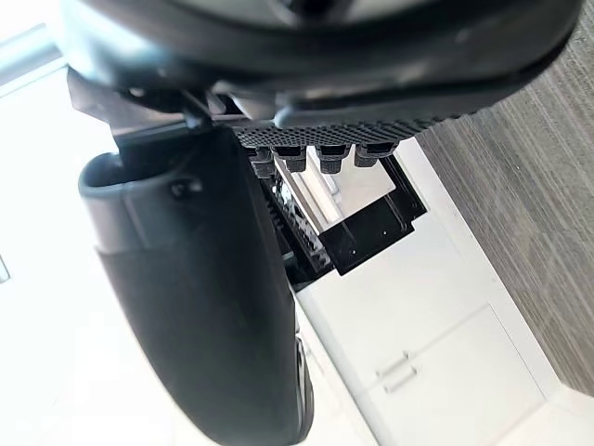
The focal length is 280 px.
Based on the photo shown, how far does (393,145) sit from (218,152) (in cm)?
8.5

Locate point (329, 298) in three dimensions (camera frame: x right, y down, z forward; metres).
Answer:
(0.094, 0.253, 0.985)

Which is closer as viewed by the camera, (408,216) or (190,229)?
(190,229)

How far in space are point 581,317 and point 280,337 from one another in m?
1.225

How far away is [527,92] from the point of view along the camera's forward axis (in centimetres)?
71.6

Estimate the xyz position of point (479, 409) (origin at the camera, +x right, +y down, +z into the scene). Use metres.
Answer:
(0.623, 0.645, 0.989)

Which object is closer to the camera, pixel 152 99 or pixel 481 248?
pixel 152 99

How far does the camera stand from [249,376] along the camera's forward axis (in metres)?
0.062

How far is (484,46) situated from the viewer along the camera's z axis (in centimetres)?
4.3

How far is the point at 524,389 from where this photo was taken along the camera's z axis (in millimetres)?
1010

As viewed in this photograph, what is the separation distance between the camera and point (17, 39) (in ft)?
3.457

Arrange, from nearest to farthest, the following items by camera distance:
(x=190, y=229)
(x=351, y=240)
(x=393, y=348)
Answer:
(x=190, y=229) < (x=351, y=240) < (x=393, y=348)

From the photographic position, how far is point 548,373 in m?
1.028

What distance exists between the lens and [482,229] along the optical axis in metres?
1.083

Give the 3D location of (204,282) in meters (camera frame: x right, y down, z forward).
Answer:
(-0.018, 0.010, 0.052)

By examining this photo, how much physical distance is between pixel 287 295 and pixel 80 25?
0.208 feet

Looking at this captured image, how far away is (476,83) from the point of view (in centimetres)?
4.8

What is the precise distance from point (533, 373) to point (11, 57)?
2.336 m

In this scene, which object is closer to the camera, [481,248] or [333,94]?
[333,94]

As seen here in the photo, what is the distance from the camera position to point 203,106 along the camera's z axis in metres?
0.052

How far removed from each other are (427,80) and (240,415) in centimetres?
7.8

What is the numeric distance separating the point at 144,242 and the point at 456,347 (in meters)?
1.196

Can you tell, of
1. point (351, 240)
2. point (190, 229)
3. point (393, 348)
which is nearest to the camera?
point (190, 229)
